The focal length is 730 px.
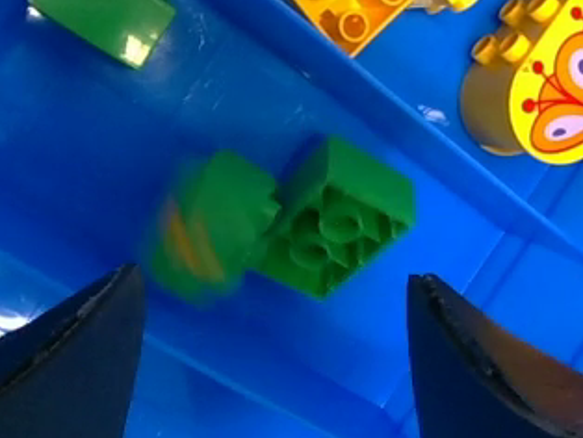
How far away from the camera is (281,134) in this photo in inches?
9.04

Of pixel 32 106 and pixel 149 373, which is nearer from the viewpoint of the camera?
pixel 32 106

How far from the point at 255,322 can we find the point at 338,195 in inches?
2.34

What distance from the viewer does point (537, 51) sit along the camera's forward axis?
0.707ft

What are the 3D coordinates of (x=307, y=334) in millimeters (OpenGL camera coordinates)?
(5, -40, -250)

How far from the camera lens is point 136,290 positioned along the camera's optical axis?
0.154m

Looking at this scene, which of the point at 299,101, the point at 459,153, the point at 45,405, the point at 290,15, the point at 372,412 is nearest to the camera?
the point at 45,405

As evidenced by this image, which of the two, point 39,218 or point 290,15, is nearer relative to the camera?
point 290,15

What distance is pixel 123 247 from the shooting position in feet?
0.734

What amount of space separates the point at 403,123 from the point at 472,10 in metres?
0.067

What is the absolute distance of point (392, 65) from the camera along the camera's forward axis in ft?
0.774

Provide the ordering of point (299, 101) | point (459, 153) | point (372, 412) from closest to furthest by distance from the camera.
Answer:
point (459, 153)
point (299, 101)
point (372, 412)

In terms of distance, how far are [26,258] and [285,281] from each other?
7.9 cm

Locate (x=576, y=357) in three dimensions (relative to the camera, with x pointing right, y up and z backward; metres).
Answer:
(0.081, -0.039, -0.207)

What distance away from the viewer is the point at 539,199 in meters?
0.257

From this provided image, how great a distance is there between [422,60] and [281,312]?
0.316 ft

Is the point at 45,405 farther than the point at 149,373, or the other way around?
the point at 149,373

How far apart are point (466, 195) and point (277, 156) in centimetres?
6.6

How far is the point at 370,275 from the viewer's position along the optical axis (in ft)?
0.827

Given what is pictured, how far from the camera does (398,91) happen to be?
239 millimetres

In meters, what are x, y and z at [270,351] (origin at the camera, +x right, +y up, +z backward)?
(-0.007, -0.044, -0.242)

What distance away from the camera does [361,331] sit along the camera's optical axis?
10.07 inches

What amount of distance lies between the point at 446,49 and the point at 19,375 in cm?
18.6
